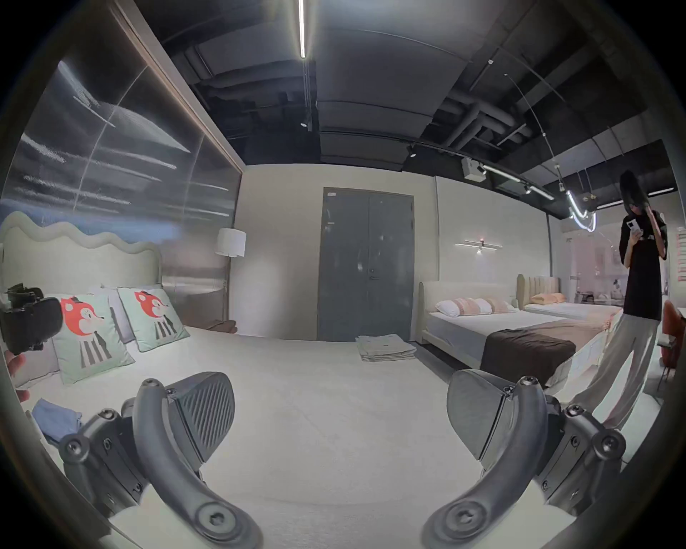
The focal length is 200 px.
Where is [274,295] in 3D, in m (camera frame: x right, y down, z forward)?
(-1.000, 0.292, 2.836)

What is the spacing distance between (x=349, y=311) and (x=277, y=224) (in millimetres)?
1684

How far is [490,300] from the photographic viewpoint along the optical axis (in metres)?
2.58

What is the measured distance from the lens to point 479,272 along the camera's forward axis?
306.5 cm

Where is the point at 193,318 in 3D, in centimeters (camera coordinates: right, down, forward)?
(-167.2, 48.5, 184.7)

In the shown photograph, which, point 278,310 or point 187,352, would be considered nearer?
point 187,352

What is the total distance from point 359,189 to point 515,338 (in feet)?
9.21

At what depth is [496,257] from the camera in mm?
3101

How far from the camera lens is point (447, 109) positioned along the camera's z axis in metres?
2.14

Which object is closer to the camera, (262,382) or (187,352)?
(262,382)

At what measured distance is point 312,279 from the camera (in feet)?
9.50

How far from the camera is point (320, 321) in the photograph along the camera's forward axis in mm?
2887

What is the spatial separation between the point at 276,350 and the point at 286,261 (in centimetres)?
194.9

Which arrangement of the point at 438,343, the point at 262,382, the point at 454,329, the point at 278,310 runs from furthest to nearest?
the point at 278,310
the point at 438,343
the point at 454,329
the point at 262,382

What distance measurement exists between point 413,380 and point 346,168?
3.11 m

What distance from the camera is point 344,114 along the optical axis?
1848mm

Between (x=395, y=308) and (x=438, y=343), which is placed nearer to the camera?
(x=438, y=343)

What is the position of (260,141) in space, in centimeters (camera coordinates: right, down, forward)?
(-146.7, -237.3, 290.3)

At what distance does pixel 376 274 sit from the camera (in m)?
2.97

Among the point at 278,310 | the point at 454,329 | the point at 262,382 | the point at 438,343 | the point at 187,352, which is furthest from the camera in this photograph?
the point at 278,310

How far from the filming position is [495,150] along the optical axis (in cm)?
293.9

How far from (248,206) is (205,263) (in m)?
1.20

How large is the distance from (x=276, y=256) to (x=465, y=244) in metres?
3.08
